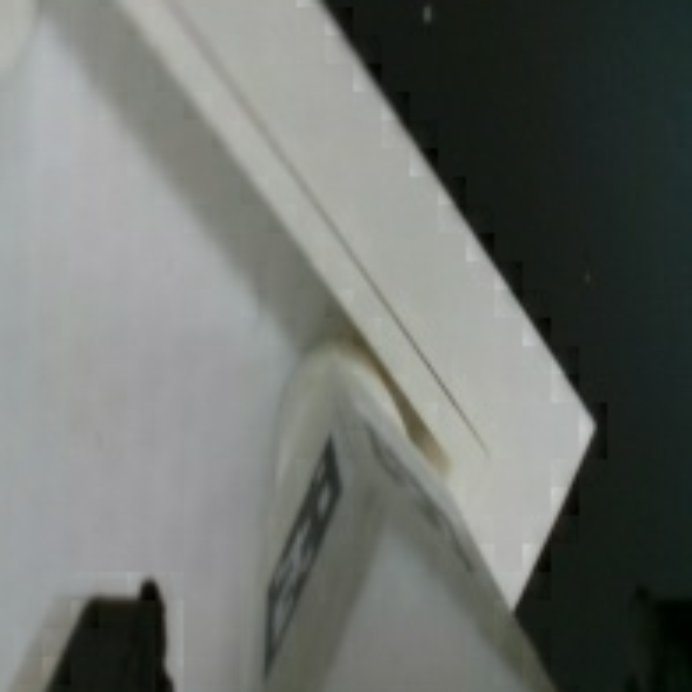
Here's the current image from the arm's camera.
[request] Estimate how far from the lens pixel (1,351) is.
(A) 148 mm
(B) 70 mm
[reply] (A) 148 mm
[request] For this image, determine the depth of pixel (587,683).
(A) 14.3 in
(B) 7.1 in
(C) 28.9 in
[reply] (B) 7.1 in
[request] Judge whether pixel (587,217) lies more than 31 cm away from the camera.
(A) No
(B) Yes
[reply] (A) No
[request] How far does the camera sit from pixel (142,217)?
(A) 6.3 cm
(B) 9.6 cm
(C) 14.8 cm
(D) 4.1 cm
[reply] (C) 14.8 cm
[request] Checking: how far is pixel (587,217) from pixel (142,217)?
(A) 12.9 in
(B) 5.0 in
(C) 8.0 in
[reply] (B) 5.0 in
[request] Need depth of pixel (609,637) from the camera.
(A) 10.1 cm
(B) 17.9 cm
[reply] (B) 17.9 cm
